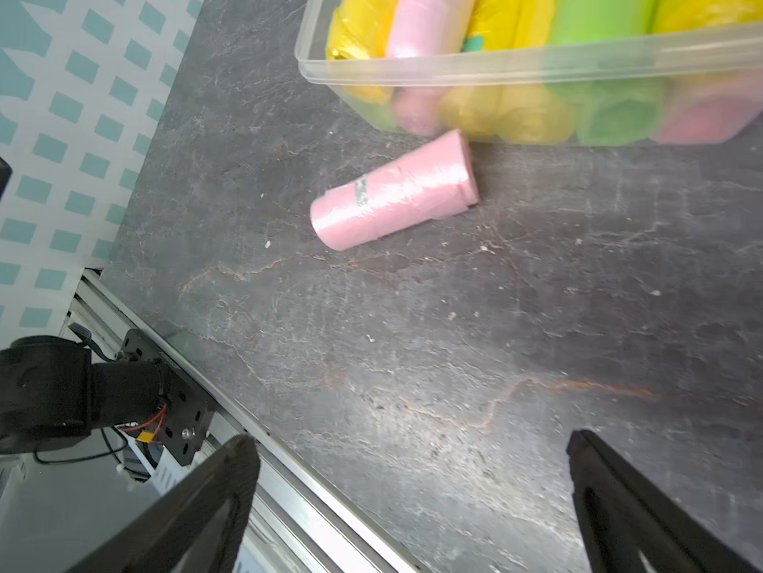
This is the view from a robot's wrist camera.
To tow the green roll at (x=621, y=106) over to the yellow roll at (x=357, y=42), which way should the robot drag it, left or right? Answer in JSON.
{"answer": "left"}
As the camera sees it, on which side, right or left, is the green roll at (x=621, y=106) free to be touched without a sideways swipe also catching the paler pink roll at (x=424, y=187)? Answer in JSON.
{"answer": "right"}
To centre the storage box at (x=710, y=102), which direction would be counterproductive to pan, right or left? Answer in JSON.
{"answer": "left"}
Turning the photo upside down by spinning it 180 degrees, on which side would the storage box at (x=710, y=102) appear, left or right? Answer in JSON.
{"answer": "left"}
